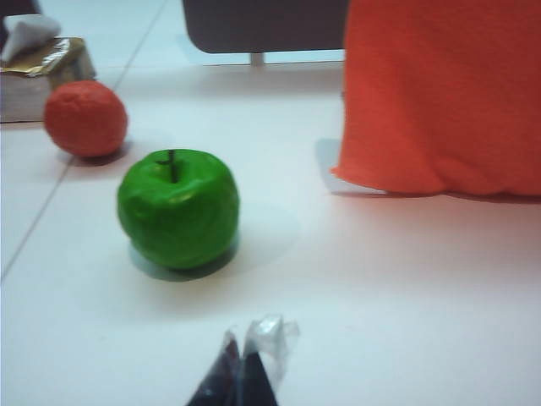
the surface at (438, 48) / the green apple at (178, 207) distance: 20.7 cm
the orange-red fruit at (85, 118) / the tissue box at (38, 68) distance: 14.8 cm
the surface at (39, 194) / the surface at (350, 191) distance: 27.7 cm
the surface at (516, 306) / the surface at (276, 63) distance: 49.8 cm
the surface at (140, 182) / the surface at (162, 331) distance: 9.2 cm
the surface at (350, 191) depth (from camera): 34.3 cm
